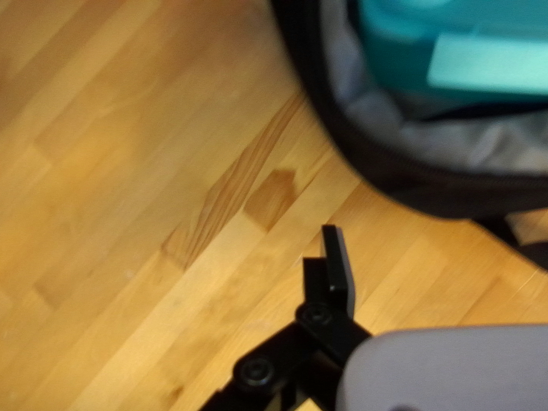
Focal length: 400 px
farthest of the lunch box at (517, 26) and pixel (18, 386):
Pixel (18, 386)
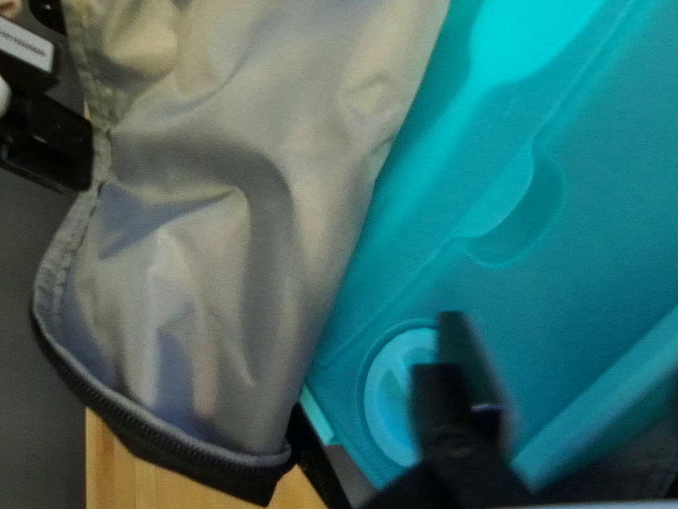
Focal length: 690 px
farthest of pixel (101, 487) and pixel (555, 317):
Pixel (101, 487)
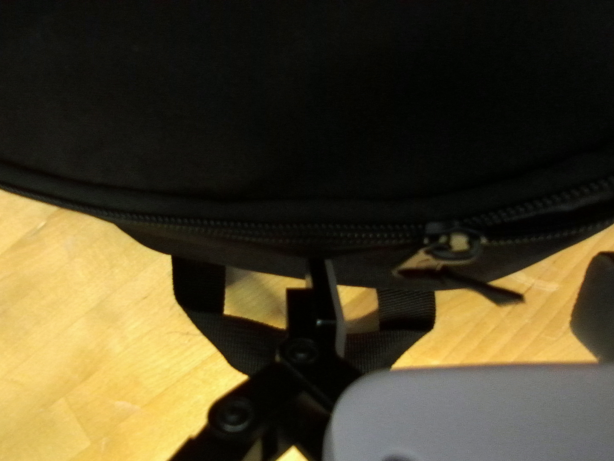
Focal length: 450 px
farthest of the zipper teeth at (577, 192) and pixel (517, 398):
The zipper teeth at (577, 192)
